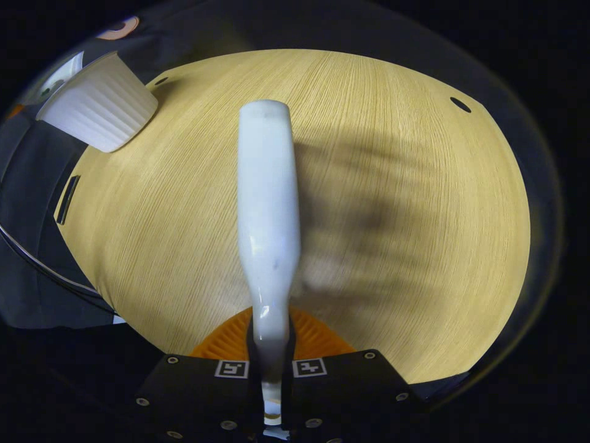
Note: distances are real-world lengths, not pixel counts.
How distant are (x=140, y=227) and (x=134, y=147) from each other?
183 millimetres

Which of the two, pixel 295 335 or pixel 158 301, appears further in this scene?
pixel 158 301

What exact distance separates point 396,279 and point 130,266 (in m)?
0.30

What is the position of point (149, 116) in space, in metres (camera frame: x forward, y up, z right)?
(0.237, 0.227, -0.255)

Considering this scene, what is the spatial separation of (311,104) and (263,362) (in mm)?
301

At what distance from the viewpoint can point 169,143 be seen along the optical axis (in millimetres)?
222

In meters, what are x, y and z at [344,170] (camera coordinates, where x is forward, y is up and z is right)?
(0.190, 0.058, 0.052)

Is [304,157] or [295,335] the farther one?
[304,157]

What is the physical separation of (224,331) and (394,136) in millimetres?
275

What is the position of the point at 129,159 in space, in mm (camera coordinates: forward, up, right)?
(228, 125, -270)

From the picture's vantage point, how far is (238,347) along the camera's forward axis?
0.08 m

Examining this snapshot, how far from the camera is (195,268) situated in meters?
0.17

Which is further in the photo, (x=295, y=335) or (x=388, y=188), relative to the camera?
(x=388, y=188)

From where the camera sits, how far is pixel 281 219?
0.10 metres

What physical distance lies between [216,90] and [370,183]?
301 millimetres

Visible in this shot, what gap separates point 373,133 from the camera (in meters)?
0.20

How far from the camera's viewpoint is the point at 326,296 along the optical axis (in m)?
0.16

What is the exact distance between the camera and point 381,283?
6.31 inches

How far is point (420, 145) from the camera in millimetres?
198

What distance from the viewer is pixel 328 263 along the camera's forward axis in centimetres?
16.8

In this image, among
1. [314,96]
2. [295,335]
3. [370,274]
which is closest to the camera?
[295,335]

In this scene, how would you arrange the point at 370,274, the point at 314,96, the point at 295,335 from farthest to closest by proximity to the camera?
the point at 314,96 → the point at 370,274 → the point at 295,335

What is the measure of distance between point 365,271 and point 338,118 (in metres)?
0.20
